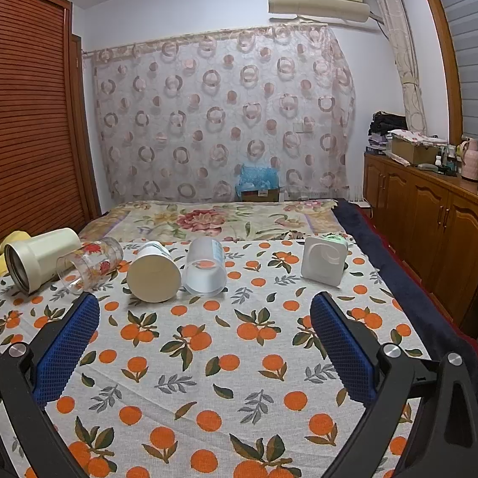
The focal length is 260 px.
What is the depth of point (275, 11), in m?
1.58
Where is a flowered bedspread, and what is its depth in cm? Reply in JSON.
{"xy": [160, 221], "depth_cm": 140.6}
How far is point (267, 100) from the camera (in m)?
1.96
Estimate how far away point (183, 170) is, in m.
2.28
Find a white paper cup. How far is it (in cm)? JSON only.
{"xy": [153, 276], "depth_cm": 32.9}
